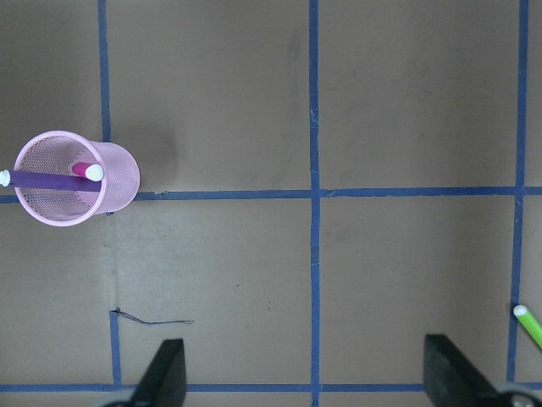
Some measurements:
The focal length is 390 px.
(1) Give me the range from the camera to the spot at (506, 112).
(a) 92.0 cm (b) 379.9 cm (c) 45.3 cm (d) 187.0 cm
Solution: c
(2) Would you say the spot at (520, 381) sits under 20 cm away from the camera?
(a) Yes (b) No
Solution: b
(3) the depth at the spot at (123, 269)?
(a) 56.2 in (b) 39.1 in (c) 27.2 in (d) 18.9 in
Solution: d
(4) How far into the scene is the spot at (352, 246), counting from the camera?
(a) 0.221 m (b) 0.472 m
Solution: b
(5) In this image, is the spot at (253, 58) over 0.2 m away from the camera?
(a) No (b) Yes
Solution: b
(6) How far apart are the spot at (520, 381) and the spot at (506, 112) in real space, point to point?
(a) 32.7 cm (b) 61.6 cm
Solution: a
